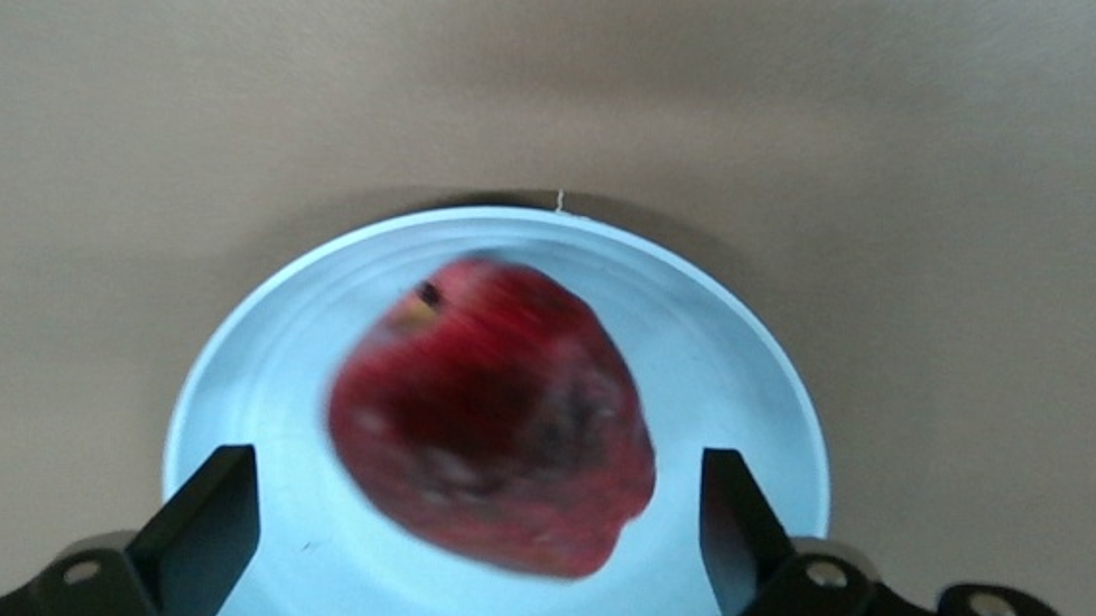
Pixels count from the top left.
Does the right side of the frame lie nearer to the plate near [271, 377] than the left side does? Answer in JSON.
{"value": "no"}
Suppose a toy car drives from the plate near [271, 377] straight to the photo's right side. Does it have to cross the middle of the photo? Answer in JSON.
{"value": "yes"}
